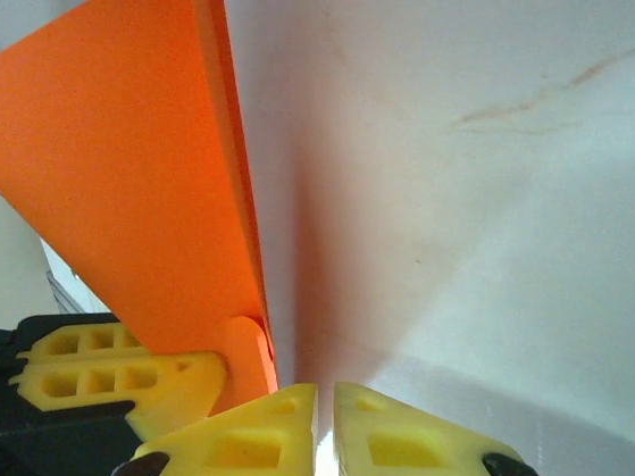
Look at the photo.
Depth of point (x=441, y=270) from the viewer in centimetres? Number only. Answer: 10.9
point (x=199, y=348) further from lens than point (x=541, y=310)
(Y/N) Answer: Y.
how far apart point (x=541, y=310) and point (x=131, y=351)
Give it in centimetres. Number only. Answer: 12.9
How much more distant from the viewpoint is point (x=131, y=351) than point (x=431, y=13) in centimetres? Number only. Answer: 6.3
depth from camera for point (x=478, y=376)
Give it in centimetres. Number only. Answer: 11.0
